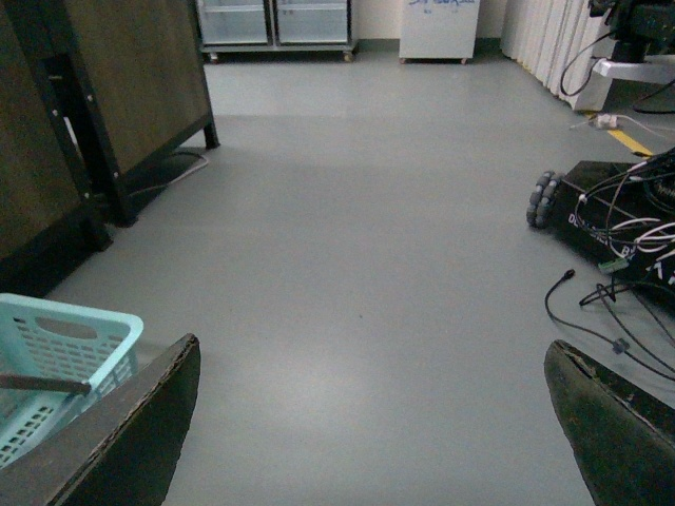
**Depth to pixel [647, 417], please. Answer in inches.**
2.8

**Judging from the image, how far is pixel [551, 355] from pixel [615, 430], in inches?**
0.9

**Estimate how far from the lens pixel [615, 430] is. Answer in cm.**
7.7

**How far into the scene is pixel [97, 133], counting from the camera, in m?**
1.069

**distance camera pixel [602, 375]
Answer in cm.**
8.3

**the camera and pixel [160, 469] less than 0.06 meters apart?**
No.

